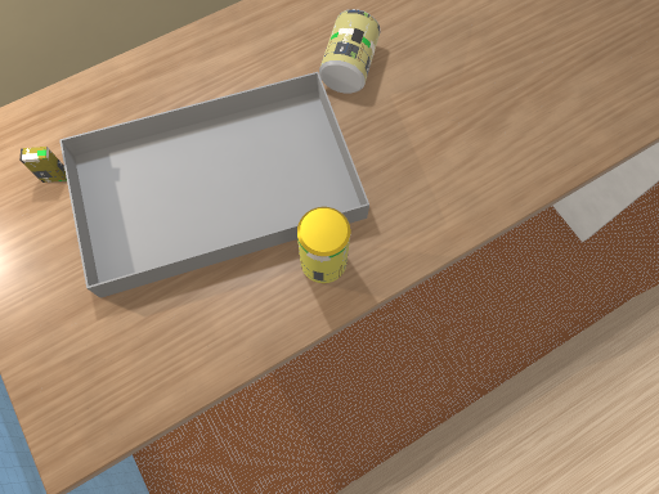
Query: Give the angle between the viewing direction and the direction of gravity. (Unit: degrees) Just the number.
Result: 21
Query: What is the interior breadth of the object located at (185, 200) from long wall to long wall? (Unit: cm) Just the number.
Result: 23.1
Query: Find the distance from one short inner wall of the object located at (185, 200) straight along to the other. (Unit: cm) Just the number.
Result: 38.9
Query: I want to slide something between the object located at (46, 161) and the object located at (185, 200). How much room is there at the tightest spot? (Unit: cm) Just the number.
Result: 1.1
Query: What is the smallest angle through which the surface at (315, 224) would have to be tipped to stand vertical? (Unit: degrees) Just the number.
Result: 90
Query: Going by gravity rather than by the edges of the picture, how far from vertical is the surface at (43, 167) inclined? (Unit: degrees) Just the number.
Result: 0
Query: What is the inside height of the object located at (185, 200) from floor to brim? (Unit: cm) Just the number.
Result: 4.5
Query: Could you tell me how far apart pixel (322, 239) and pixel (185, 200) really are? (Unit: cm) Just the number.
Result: 26.0
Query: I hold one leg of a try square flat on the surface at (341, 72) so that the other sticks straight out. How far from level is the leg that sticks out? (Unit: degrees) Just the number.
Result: 1
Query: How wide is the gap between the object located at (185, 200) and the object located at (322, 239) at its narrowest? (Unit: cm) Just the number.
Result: 1.2
